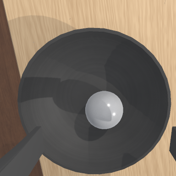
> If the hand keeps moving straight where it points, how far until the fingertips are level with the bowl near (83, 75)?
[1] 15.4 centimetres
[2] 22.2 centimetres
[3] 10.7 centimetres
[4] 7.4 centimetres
4
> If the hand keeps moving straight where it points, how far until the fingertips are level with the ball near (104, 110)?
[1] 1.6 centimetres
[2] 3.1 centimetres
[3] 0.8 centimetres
2
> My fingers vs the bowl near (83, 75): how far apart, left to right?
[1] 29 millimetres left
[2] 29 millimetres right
1
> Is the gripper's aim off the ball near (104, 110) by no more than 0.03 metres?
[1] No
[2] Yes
2
